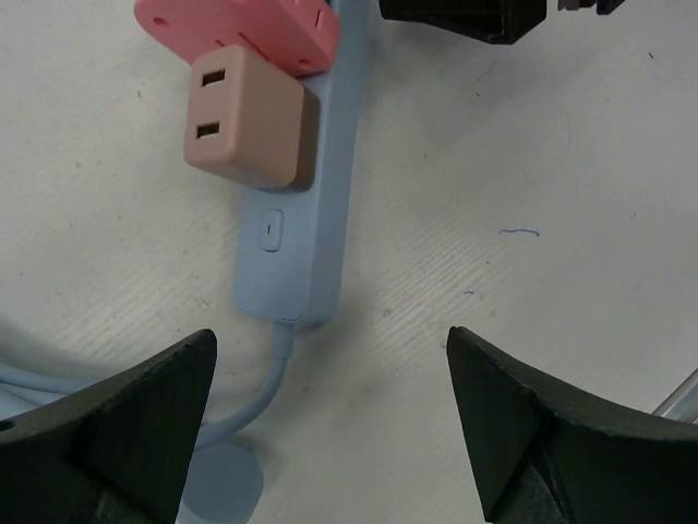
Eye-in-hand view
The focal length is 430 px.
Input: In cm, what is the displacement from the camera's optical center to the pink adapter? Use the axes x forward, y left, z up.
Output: (14.8, 2.1, 8.2)
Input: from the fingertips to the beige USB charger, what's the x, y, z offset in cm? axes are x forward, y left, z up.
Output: (-0.5, 2.6, 7.4)
